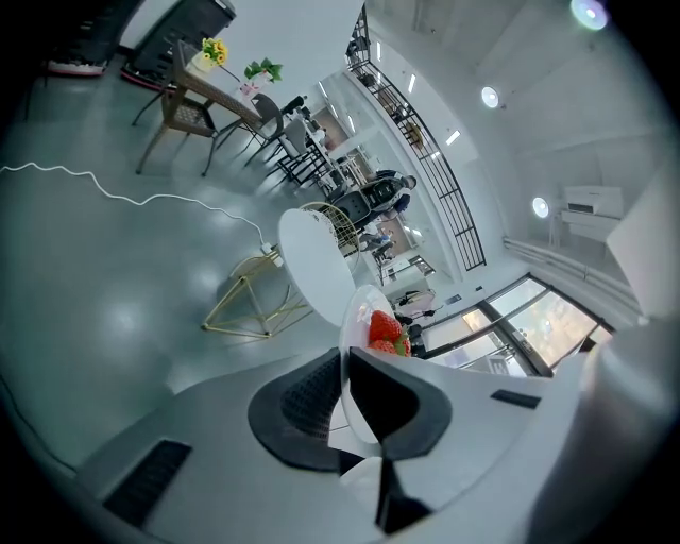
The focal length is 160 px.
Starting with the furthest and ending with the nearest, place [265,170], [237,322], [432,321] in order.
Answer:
1. [432,321]
2. [265,170]
3. [237,322]

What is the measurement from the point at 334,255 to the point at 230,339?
0.717 meters

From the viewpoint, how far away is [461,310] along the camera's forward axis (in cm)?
407.3

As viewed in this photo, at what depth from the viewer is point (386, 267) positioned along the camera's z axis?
21.768 ft

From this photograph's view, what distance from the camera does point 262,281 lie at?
44.89 inches

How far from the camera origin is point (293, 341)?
1136mm

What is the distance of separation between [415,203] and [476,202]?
6.709 ft

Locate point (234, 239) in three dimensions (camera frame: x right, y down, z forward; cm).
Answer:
(-80.0, -23.0, 104.7)

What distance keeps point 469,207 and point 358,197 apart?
4.761 meters

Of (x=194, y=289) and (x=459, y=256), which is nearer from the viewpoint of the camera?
(x=194, y=289)

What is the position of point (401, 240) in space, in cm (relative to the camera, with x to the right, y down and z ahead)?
(239.5, -123.8, 633.5)

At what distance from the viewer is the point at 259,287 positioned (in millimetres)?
1088

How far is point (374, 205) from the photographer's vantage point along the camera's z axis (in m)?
1.680

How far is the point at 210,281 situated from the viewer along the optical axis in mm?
763

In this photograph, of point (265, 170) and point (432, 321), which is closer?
point (265, 170)

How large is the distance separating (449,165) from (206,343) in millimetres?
6326

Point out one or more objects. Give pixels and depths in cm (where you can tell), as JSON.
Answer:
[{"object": "table", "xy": [311, 261], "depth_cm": 54.0}, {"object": "strawberries", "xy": [385, 328]}, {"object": "plate", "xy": [359, 320]}]

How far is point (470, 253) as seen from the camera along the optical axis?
4.628 metres
